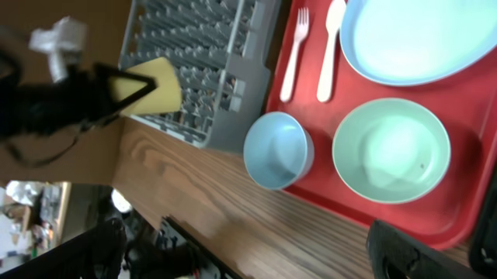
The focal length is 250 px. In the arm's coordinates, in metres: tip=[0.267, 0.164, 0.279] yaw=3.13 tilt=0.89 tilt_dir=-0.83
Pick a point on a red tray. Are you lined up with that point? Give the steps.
Red tray: pixel (437, 218)
Spot straight below the gripper: (388, 200)
Offset right in the image ≈ 0.039 m
Offset up in the image ≈ -0.021 m
Image right, in the arm's axes = (cos(yaw), sin(yaw)) = (cos(3.13), sin(3.13)) = (-1.000, 0.012)
Image up, in the arm's axes = (-sin(yaw), cos(yaw)) = (-0.012, -1.000)
Move = offset right · image right + offset up · image up = 0.039 · (-1.000, 0.012) + (-0.021) · (-0.012, -1.000) = (-0.039, 0.021) m
New position = tip + move = (0.267, 0.164) + (-0.039, 0.021) = (0.228, 0.185) m
Length of the move = √((-0.039)² + 0.021²) = 0.044 m
Lined up (within 0.02 m)? 0.044 ≥ 0.02, so no
